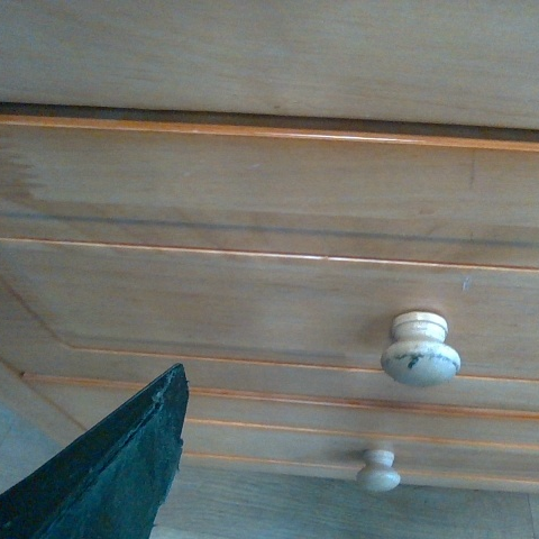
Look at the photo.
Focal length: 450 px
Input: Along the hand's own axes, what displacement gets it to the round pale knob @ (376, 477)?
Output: right 2.0 cm, then down 15.8 cm, then forward 8.6 cm
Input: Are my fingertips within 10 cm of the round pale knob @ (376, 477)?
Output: nope
